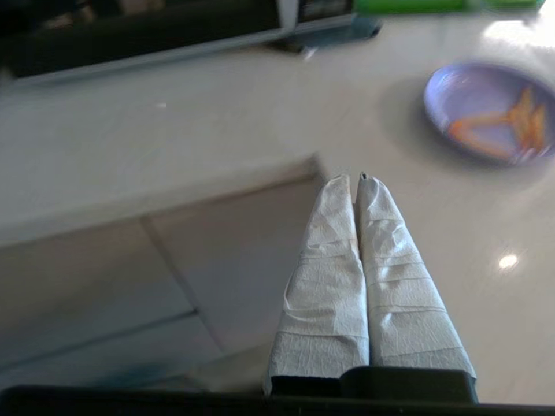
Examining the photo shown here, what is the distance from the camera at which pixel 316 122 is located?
0.47 m

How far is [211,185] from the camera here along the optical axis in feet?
1.41

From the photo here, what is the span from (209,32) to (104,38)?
0.433 feet

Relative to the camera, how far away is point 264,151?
45.1cm

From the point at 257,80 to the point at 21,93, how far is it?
1.113 ft

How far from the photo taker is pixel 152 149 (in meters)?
0.47

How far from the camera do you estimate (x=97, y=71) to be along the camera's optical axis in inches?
20.56

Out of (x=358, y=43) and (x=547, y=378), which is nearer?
(x=547, y=378)

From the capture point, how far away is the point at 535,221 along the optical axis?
384 mm

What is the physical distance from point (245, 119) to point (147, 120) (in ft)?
0.43

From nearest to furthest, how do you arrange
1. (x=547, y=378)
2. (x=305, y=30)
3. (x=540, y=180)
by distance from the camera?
(x=547, y=378) < (x=540, y=180) < (x=305, y=30)

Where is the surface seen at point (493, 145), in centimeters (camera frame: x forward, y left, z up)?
(45.0, -28.0, 8.2)

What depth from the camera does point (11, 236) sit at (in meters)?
0.41

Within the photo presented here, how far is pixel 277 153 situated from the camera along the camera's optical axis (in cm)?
44.8

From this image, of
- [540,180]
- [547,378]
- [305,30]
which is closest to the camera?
[547,378]

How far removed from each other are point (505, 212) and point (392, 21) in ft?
1.29

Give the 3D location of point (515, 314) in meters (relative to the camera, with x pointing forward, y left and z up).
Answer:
(0.328, -0.227, -0.101)

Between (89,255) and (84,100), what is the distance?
222 mm

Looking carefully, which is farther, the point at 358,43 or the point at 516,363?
the point at 358,43

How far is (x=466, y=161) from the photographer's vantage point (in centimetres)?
43.5

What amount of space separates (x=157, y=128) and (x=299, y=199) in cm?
20.5

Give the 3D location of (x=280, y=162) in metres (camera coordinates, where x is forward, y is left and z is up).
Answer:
(0.439, -0.005, 0.054)

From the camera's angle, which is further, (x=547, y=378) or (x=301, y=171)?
(x=301, y=171)
